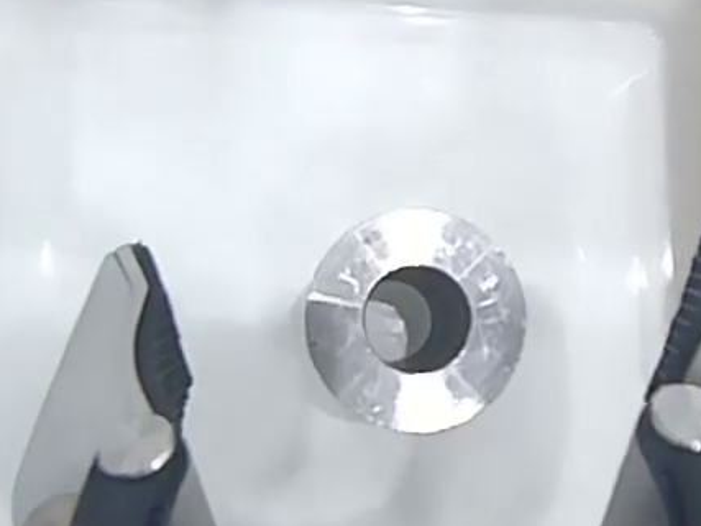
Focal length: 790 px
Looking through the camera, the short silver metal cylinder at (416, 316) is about 138 mm away.
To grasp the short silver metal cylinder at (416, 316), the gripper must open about 38 mm.
